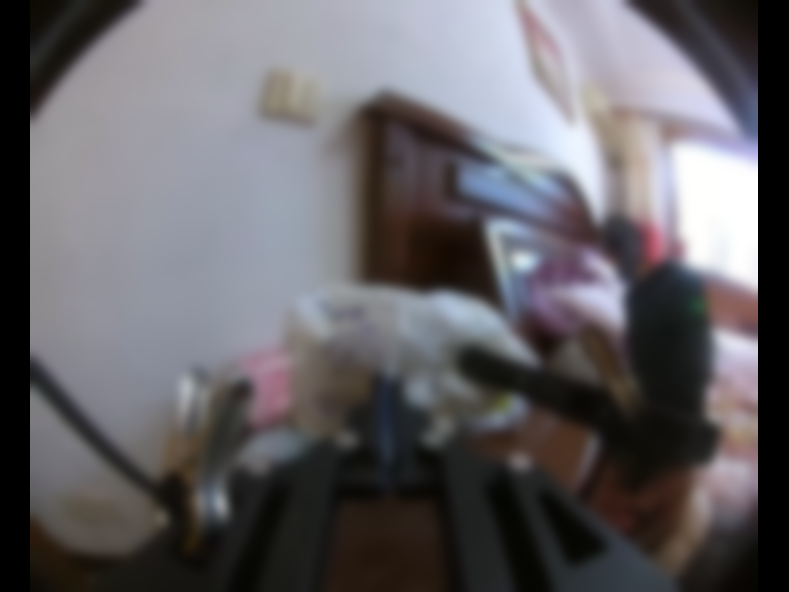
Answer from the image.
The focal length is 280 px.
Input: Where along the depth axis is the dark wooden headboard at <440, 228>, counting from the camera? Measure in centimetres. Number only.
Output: 51.8
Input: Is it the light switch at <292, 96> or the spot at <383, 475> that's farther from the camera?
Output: light switch at <292, 96>
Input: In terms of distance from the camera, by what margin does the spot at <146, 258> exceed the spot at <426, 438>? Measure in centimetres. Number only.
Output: 17.4
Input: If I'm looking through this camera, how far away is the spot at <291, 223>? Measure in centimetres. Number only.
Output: 37.2
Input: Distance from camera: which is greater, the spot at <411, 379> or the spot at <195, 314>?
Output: spot at <195, 314>
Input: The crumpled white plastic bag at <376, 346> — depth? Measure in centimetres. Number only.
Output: 12.3
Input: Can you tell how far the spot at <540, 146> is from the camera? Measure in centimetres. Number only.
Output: 81.7
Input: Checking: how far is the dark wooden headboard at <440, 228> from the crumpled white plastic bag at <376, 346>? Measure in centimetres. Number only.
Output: 44.7
